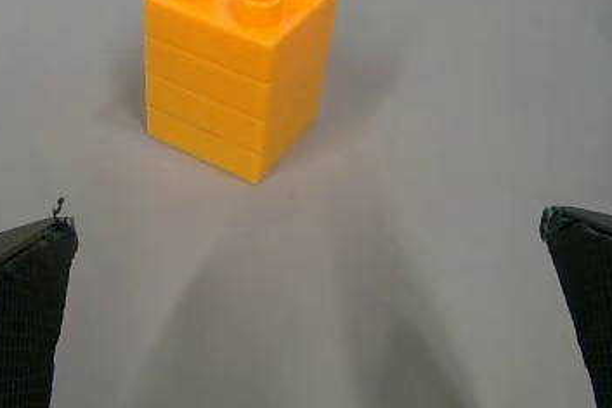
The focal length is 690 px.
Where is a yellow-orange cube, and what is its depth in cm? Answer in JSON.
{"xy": [238, 54], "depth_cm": 13.8}
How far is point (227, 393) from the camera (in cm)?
11.9
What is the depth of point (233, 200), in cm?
15.4
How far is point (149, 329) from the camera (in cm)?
12.7
